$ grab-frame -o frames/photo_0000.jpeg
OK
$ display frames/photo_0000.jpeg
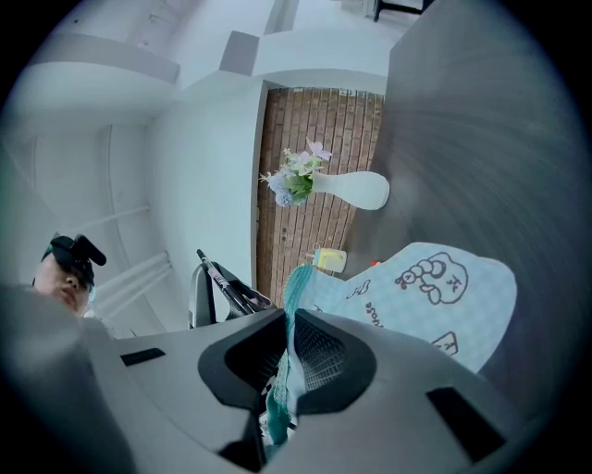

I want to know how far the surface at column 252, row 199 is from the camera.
98.3 cm

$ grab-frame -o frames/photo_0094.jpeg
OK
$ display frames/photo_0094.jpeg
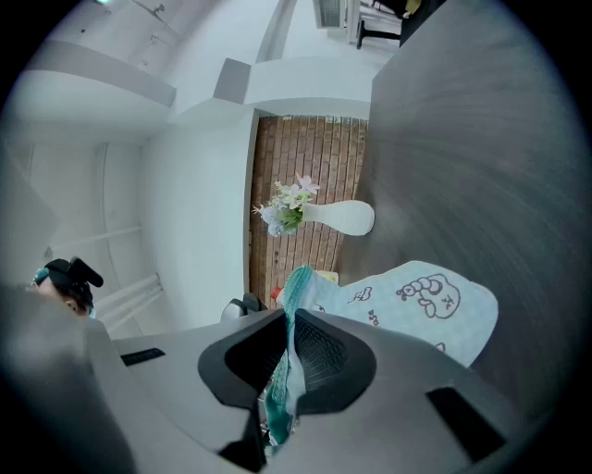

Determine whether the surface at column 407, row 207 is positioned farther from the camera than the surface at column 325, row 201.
No

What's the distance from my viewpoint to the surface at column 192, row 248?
115.0 cm

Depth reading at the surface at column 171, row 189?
108.6 cm

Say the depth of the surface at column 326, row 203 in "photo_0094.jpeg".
95.5 cm

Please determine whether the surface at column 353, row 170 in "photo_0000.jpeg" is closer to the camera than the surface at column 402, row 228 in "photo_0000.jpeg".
No

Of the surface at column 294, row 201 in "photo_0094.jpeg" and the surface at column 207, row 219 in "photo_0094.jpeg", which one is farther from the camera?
The surface at column 207, row 219 in "photo_0094.jpeg"

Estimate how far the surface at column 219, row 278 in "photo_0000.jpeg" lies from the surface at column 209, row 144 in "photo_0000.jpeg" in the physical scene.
123.7 cm

